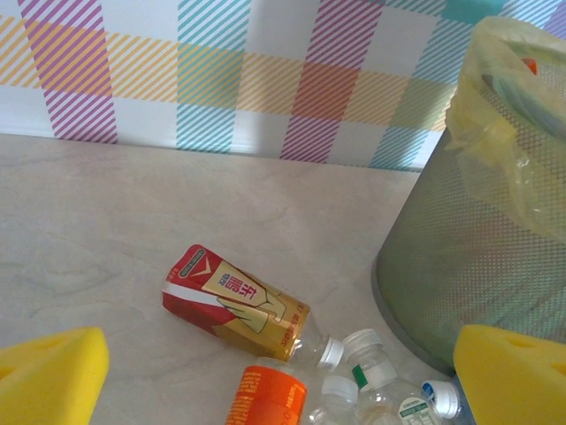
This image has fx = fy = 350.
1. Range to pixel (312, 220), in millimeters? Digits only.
509
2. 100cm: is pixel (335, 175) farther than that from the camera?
No.
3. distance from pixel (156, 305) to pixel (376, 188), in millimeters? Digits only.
402
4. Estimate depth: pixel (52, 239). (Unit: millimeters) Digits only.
396
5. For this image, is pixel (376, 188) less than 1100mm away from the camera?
Yes.
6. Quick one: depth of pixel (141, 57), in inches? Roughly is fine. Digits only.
18
